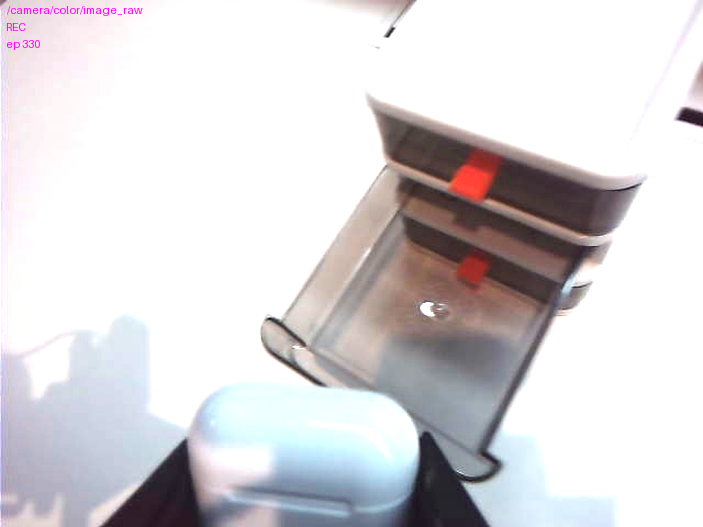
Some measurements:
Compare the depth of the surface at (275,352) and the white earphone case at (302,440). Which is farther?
the surface at (275,352)

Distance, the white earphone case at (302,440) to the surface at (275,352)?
173 mm

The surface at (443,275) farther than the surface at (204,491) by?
268 mm

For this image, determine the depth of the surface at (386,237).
379 mm

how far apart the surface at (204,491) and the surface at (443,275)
284 mm

